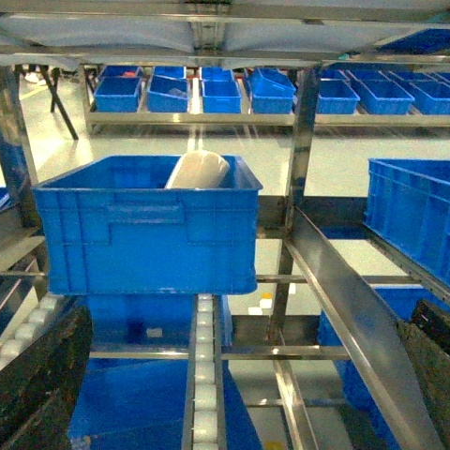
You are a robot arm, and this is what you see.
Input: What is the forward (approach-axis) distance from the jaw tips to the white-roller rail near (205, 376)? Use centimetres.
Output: about 21.3 centimetres
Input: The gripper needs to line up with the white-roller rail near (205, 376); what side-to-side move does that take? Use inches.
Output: left by 0.8 inches
